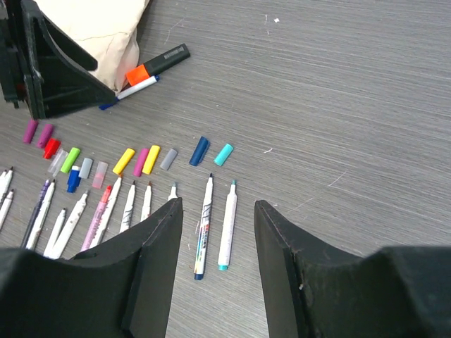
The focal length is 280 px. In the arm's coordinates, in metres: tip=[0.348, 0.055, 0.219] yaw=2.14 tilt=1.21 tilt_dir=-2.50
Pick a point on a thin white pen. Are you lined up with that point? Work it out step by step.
Thin white pen: at (130, 197)
Where the gripper would land if it went straight down: (252, 239)
Gap right in the picture: about -0.167 m
Gap up in the picture: about 0.060 m
Picture right, in the arm's axes = (cos(yaw), sin(yaw)) = (cos(2.14), sin(2.14)) = (-0.539, 0.842)
Picture up, in the arm's axes = (-sin(yaw), cos(yaw)) = (-0.842, -0.539)
Move = gap right * picture right + gap up * picture up = -0.167 * (-0.539, 0.842) + 0.060 * (-0.842, -0.539) = (0.039, -0.173) m
Goal = tip + move = (0.348, 0.055) + (0.039, -0.173) = (0.387, -0.118) m
Distance to move = sqrt(0.039^2 + (-0.173)^2) = 0.177 m
Lined up (within 0.02 m)? 0.177 >= 0.02, so no
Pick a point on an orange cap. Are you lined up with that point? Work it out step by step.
Orange cap: at (137, 75)
Where the gripper would land if it went straight down: (252, 239)
Gap right in the picture: about -0.169 m
Gap up in the picture: about 0.250 m
Picture right, in the arm's axes = (cos(yaw), sin(yaw)) = (cos(2.14), sin(2.14)) = (-0.539, 0.842)
Picture up, in the arm's axes = (-sin(yaw), cos(yaw)) = (-0.842, -0.539)
Move = gap right * picture right + gap up * picture up = -0.169 * (-0.539, 0.842) + 0.250 * (-0.842, -0.539) = (-0.119, -0.277) m
Goal = tip + move = (0.348, 0.055) + (-0.119, -0.277) = (0.229, -0.222) m
Distance to move = sqrt((-0.119)^2 + (-0.277)^2) = 0.301 m
Lined up (within 0.02 m)? 0.301 >= 0.02, so no
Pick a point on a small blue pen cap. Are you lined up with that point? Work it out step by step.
Small blue pen cap: at (199, 153)
Where the gripper would land if it went straight down: (252, 239)
Gap right in the picture: about -0.067 m
Gap up in the picture: about 0.116 m
Picture right, in the arm's axes = (cos(yaw), sin(yaw)) = (cos(2.14), sin(2.14)) = (-0.539, 0.842)
Picture up, in the arm's axes = (-sin(yaw), cos(yaw)) = (-0.842, -0.539)
Move = gap right * picture right + gap up * picture up = -0.067 * (-0.539, 0.842) + 0.116 * (-0.842, -0.539) = (-0.062, -0.119) m
Goal = tip + move = (0.348, 0.055) + (-0.062, -0.119) = (0.286, -0.064) m
Distance to move = sqrt((-0.062)^2 + (-0.119)^2) = 0.134 m
Lined up (within 0.02 m)? 0.134 >= 0.02, so no
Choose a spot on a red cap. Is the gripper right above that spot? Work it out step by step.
Red cap: at (53, 144)
Where the gripper would land if it went straight down: (252, 239)
Gap right in the picture: about -0.309 m
Gap up in the picture: about 0.153 m
Picture right, in the arm's axes = (cos(yaw), sin(yaw)) = (cos(2.14), sin(2.14)) = (-0.539, 0.842)
Picture up, in the arm's axes = (-sin(yaw), cos(yaw)) = (-0.842, -0.539)
Move = gap right * picture right + gap up * picture up = -0.309 * (-0.539, 0.842) + 0.153 * (-0.842, -0.539) = (0.038, -0.343) m
Goal = tip + move = (0.348, 0.055) + (0.038, -0.343) = (0.386, -0.288) m
Distance to move = sqrt(0.038^2 + (-0.343)^2) = 0.345 m
Lined up (within 0.02 m)? 0.345 >= 0.02, so no
